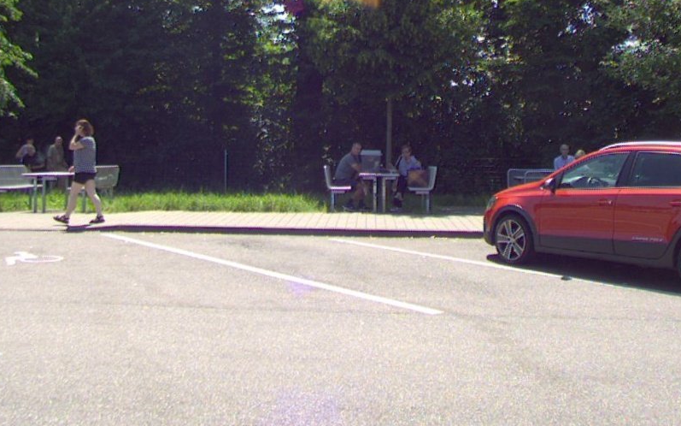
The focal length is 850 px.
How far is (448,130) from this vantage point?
2627 centimetres

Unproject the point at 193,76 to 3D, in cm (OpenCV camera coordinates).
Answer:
(-479, -425, 2713)

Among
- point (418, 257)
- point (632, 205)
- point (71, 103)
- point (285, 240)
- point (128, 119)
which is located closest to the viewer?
point (632, 205)

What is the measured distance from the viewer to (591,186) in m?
9.68

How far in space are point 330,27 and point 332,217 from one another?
5.41 metres

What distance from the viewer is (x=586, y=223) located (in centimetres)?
968

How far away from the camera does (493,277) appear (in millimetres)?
9313

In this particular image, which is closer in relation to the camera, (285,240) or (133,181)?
(285,240)

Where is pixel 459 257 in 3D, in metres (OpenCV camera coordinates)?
(1.46, 0.53, 10.70)

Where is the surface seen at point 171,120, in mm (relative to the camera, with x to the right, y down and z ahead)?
(-5731, -3015, 28209)

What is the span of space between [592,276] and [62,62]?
928 inches

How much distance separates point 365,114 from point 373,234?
1315 cm

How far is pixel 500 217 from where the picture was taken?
10.8m

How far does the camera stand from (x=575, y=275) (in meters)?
9.58

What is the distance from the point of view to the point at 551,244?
10.1 meters

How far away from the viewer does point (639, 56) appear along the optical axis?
17.7m

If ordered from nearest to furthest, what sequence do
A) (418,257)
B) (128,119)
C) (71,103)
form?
1. (418,257)
2. (71,103)
3. (128,119)

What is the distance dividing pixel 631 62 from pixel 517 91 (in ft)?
22.5

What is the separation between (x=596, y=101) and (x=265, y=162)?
33.8 feet

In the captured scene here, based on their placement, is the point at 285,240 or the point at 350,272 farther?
the point at 285,240

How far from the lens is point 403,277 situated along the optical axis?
9.27 metres

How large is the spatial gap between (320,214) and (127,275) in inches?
245
